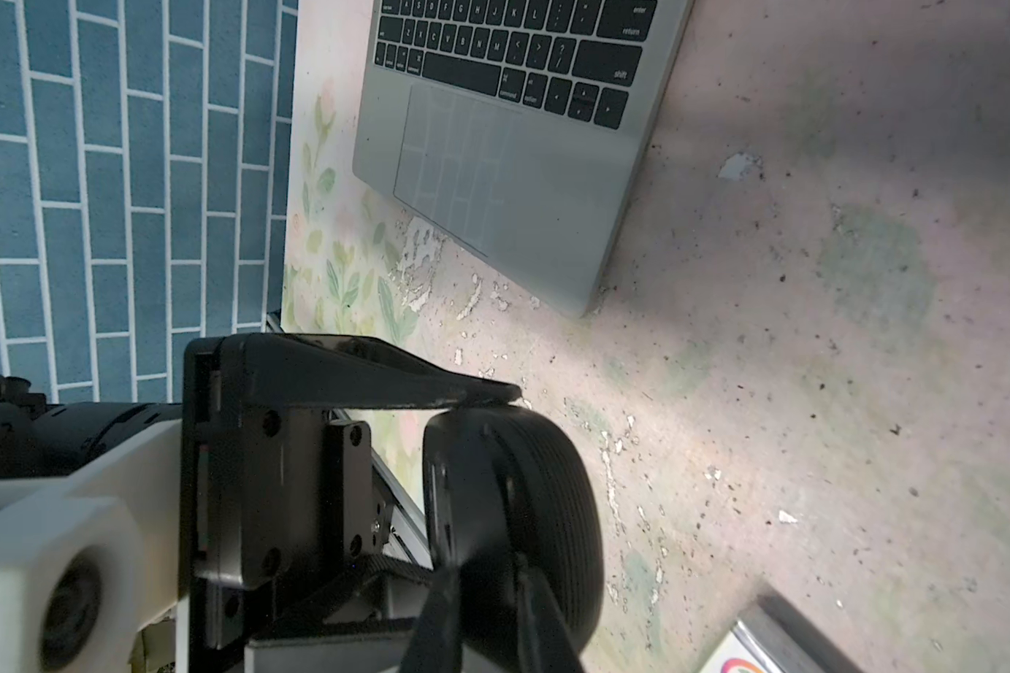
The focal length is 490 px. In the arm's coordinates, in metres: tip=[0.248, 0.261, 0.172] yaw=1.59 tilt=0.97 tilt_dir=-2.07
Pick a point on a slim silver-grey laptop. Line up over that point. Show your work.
Slim silver-grey laptop: at (528, 159)
Where the gripper would land: (484, 587)
Gap right in the image ≈ -0.145 m (measured parallel to the ground, though from here the point appears right of the landing spot)
Gap up in the image ≈ 0.126 m
Image right, in the arm's axes = (cos(yaw), sin(yaw)) = (cos(1.59), sin(1.59)) = (-0.019, 1.000)
Image up, in the arm's axes = (-sin(yaw), cos(yaw)) = (-1.000, -0.019)
Move = gap right × image right + gap up × image up = -0.145 × (-0.019, 1.000) + 0.126 × (-1.000, -0.019) = (-0.123, -0.147) m
Goal = tip + move = (0.248, 0.261) + (-0.123, -0.147) = (0.125, 0.114) m
Length of the move = √((-0.123)² + (-0.147)²) = 0.192 m
Lined up to begin with (within 0.02 m)? 0.192 ≥ 0.02, so no
